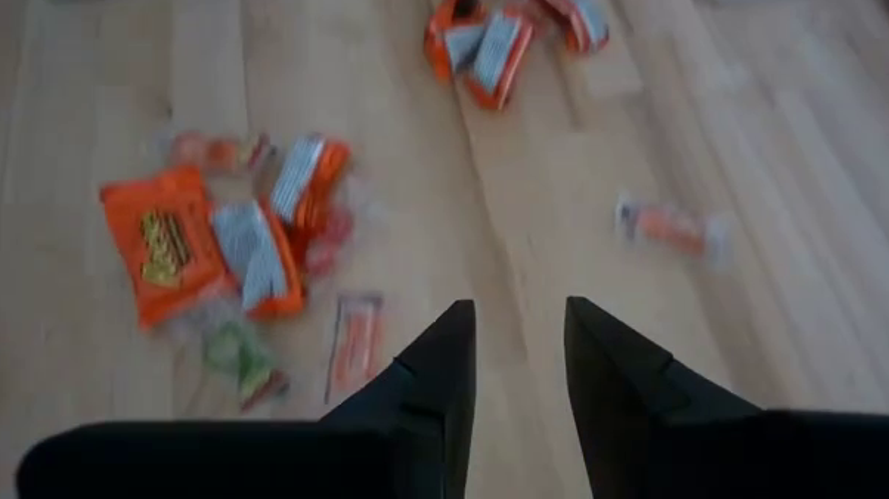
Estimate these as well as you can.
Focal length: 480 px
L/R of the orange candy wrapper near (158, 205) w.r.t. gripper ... left
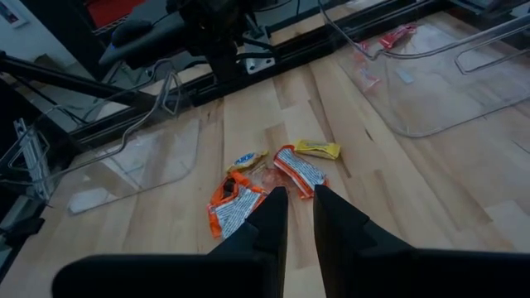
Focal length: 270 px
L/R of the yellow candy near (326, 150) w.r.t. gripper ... right
